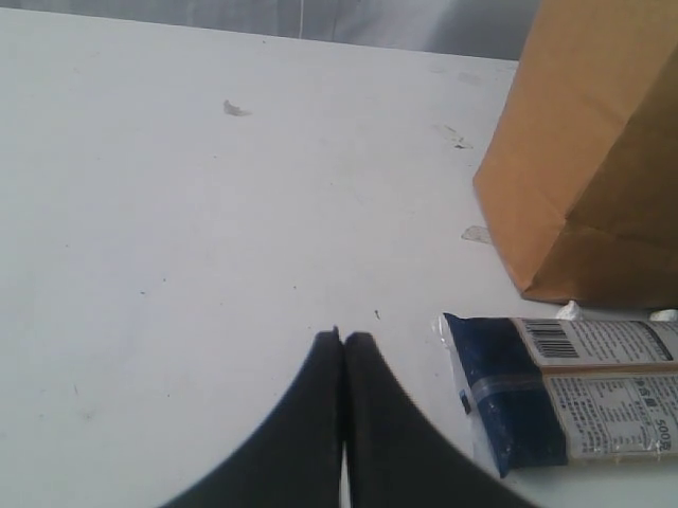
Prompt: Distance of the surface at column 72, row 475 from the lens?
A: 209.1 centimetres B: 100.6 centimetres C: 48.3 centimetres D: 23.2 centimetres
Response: D: 23.2 centimetres

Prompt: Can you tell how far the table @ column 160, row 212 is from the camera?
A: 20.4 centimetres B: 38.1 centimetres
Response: B: 38.1 centimetres

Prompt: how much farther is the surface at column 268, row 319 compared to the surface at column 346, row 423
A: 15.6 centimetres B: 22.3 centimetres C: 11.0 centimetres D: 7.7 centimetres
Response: B: 22.3 centimetres

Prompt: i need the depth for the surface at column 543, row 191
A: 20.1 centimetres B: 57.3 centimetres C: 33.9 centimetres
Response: C: 33.9 centimetres

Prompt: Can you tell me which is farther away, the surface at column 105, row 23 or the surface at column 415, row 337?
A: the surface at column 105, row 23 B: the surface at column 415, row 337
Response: A: the surface at column 105, row 23

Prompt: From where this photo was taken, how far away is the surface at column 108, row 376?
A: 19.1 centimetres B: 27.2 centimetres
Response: B: 27.2 centimetres

